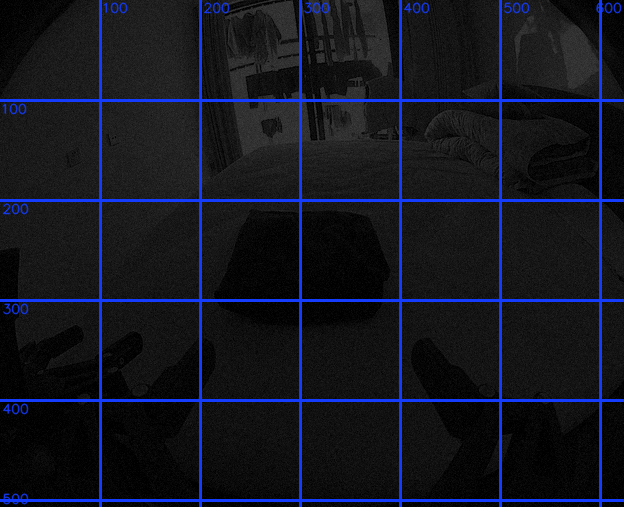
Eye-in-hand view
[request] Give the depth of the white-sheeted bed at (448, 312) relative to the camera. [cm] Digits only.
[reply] 29.6
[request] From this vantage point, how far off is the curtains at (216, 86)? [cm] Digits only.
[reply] 173.2
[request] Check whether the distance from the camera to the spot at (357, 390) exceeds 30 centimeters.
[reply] no
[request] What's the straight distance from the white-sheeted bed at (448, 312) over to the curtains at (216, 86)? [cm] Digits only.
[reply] 266.4
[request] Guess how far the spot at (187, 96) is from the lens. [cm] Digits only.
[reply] 156.2
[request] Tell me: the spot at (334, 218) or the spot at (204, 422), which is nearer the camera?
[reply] spot at (204, 422)
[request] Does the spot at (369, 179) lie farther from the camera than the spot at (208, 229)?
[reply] yes
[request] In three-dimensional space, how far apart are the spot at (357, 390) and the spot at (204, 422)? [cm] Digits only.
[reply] 17.6
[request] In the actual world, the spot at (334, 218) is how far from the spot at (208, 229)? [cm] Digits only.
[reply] 30.7
